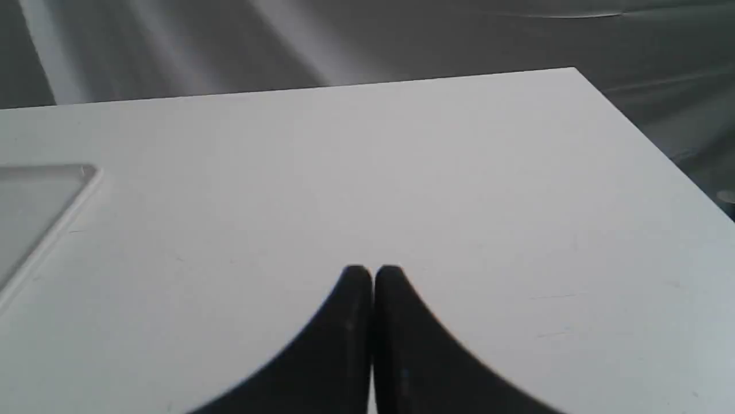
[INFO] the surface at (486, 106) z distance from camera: 64 centimetres
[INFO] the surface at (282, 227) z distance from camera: 43 centimetres
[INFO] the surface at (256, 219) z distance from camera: 44 centimetres
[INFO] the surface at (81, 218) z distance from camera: 45 centimetres
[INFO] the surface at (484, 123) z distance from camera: 60 centimetres
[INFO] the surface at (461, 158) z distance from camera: 53 centimetres
